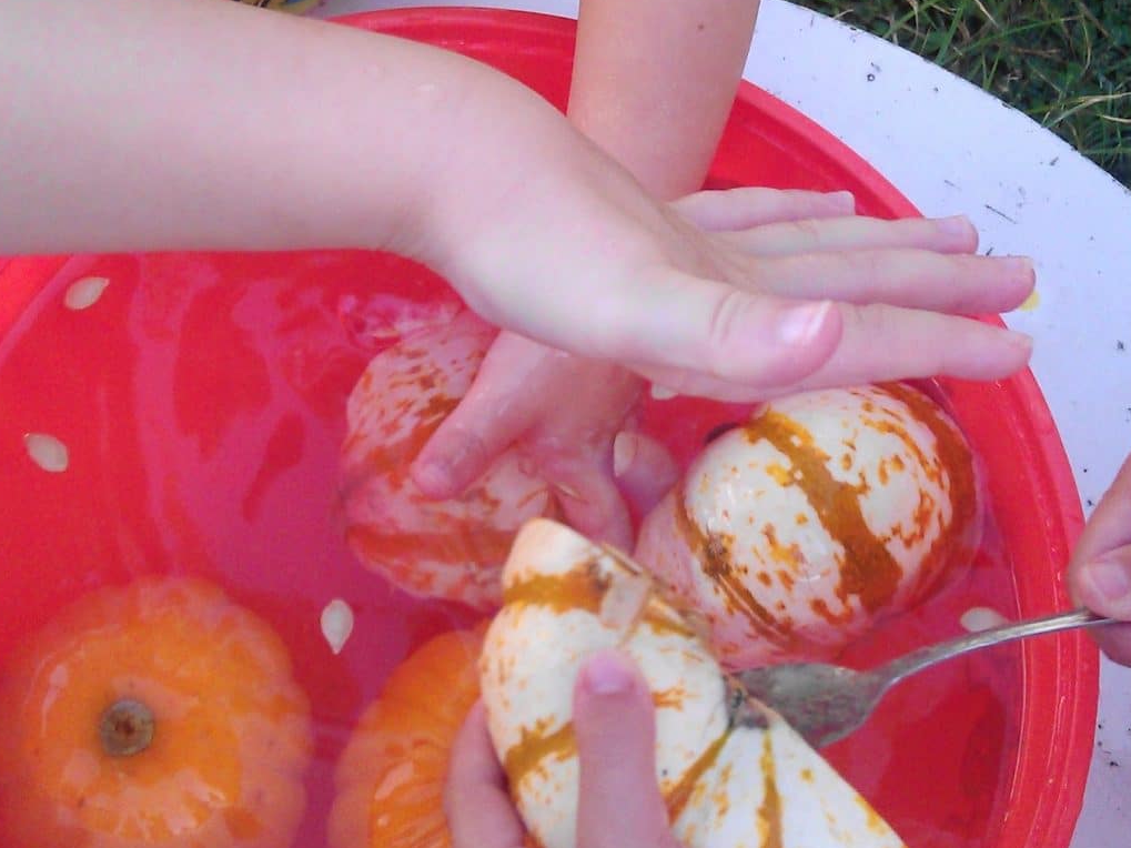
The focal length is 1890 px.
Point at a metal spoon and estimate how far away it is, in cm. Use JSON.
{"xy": [861, 690], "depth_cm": 46.5}
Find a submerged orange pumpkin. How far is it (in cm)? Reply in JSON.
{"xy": [411, 813], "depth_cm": 52.1}
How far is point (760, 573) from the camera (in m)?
0.492
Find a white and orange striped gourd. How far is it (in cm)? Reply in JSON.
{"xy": [703, 766], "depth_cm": 43.3}
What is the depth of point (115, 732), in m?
0.510
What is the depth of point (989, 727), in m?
0.534
